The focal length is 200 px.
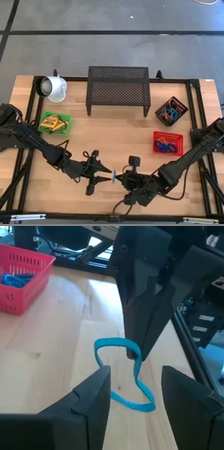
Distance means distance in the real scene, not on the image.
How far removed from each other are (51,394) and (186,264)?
0.672ft

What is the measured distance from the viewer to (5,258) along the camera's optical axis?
416 millimetres

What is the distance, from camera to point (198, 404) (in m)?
0.066

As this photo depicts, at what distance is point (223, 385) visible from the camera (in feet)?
4.916

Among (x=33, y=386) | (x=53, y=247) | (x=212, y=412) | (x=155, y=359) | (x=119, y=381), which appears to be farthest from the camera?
(x=53, y=247)

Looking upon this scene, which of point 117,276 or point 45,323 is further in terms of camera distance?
point 45,323

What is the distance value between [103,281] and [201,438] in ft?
1.611

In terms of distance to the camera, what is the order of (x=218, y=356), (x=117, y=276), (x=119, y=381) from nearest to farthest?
(x=117, y=276)
(x=119, y=381)
(x=218, y=356)

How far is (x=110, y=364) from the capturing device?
0.994 feet

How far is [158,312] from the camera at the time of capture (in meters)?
0.130

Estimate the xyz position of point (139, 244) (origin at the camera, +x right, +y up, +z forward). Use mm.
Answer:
(18, 59, 128)

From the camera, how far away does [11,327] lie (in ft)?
1.046

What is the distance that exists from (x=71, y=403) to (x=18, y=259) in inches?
17.29

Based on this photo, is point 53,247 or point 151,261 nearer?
point 151,261

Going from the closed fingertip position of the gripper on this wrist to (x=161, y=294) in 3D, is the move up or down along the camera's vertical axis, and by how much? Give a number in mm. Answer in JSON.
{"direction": "up", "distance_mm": 48}

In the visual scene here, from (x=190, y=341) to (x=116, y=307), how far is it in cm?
16.6

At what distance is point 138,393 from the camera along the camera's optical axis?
0.272 meters

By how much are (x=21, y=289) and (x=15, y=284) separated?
0.056 meters

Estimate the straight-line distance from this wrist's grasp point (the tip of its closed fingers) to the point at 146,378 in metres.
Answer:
0.195

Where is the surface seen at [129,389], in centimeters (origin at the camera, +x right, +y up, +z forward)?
(2.4, -7.0, 27.5)

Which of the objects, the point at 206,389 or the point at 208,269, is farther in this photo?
the point at 208,269

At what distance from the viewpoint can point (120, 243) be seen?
14.6cm

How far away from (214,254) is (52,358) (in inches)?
9.17

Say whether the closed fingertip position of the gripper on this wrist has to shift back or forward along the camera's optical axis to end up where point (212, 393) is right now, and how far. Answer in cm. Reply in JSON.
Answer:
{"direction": "back", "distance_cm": 3.7}

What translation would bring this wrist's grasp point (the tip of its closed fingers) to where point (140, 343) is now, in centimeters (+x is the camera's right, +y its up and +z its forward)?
(0.6, 1.6, 2.2)

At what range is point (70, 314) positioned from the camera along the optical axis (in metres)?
0.378

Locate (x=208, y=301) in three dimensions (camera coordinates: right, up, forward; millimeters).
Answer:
(85, 33, 176)
